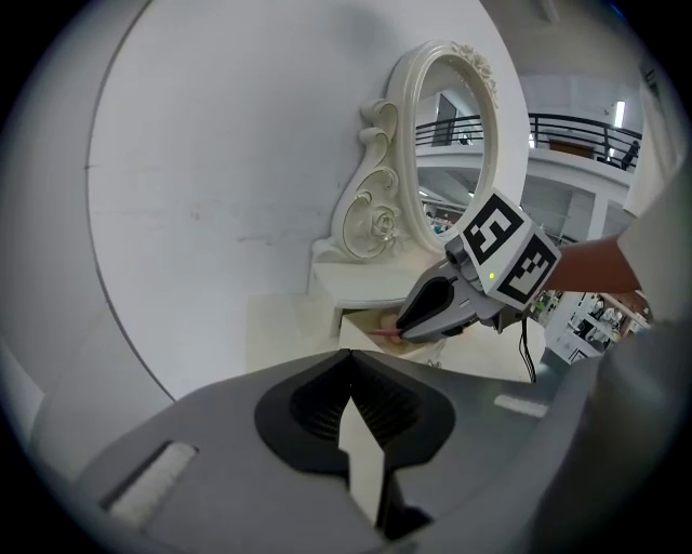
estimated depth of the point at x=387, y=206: 0.31 metres
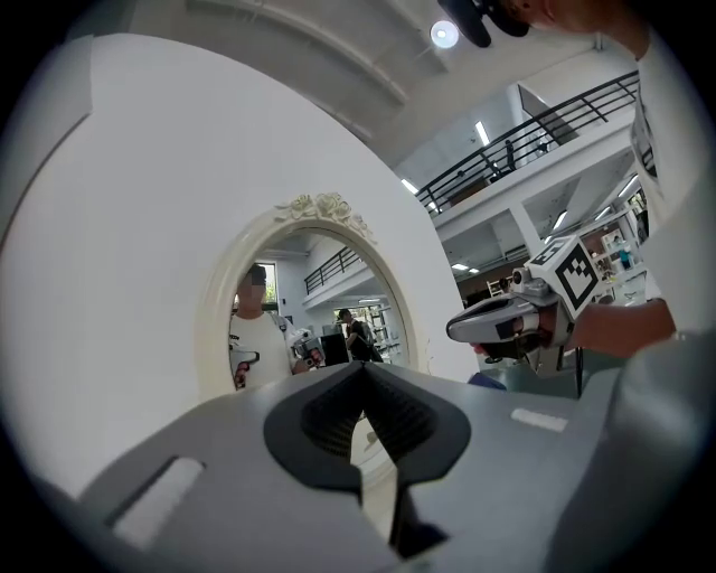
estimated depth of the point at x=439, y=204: 3.21 metres
